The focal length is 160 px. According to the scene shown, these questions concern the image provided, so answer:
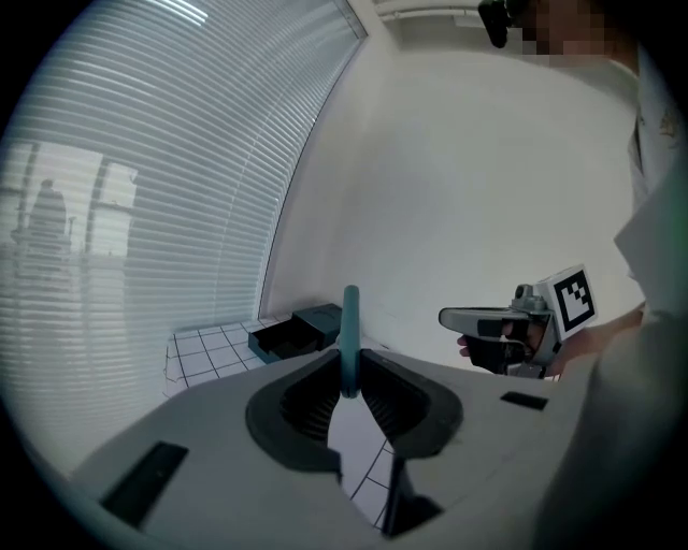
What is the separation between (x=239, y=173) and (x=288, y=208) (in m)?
0.192

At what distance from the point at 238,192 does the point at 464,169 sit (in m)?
0.797

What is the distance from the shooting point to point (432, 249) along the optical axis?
0.546 metres

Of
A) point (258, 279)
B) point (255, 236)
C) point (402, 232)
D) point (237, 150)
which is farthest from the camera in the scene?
point (402, 232)

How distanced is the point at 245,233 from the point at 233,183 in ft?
0.493

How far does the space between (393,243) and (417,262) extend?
11.9 centimetres

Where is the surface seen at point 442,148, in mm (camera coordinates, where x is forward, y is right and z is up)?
(522, 406, 530)

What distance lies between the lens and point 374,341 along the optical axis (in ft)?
2.025

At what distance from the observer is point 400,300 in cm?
59.2

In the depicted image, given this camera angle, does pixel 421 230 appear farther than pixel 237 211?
Yes

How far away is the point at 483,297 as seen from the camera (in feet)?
1.499

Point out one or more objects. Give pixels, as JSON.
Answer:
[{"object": "utility knife", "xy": [352, 331]}]

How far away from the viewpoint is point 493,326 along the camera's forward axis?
0.136m

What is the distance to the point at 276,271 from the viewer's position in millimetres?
547

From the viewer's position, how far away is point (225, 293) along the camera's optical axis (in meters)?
0.432

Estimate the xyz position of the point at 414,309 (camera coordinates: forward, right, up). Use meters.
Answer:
(0.565, 0.253, -0.132)

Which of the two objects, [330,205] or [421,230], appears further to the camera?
[330,205]

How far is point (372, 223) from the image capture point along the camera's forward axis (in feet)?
2.170
